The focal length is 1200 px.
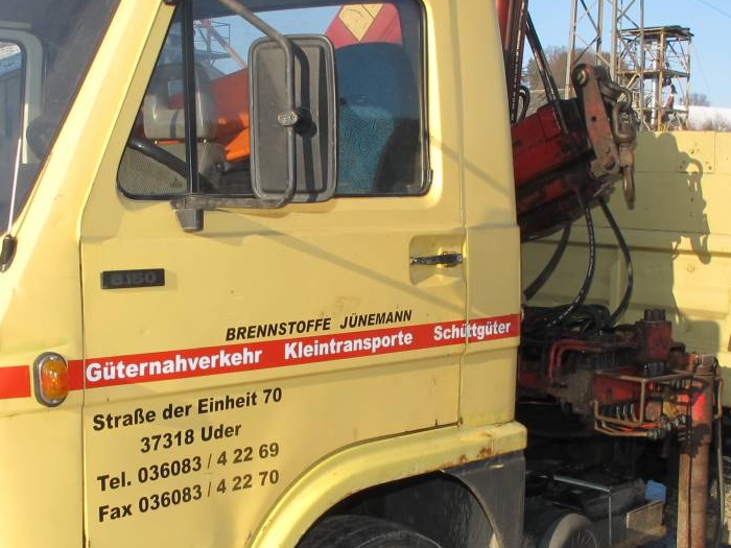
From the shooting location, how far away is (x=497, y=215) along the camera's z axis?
3684mm

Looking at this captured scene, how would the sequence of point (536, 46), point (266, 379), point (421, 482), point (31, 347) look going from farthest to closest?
point (536, 46), point (421, 482), point (266, 379), point (31, 347)

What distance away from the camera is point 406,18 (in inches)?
138

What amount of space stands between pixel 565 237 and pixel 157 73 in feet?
7.43

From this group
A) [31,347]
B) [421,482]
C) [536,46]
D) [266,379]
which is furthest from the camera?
[536,46]

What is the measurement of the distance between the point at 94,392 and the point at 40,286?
11.1 inches

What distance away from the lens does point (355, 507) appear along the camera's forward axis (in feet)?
11.8

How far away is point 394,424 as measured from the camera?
341 cm

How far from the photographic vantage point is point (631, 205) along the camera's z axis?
182 inches

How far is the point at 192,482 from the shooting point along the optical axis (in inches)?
114

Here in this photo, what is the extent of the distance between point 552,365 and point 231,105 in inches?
73.1

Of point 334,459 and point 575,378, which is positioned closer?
point 334,459

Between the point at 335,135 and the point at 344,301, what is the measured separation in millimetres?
505

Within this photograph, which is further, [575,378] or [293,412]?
[575,378]

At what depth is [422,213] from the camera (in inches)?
135

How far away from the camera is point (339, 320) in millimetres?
3205

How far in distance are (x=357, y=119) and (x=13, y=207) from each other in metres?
1.07

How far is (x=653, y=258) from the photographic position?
4.75 m

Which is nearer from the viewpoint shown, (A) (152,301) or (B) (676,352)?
(A) (152,301)

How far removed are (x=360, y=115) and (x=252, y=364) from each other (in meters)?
0.80

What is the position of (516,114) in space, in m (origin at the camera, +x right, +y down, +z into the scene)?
(0.56, -0.59, 4.50)

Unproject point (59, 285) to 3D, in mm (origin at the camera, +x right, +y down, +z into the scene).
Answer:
(-672, 26, 2614)

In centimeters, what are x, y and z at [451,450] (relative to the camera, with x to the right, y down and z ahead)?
(26, 52, 354)
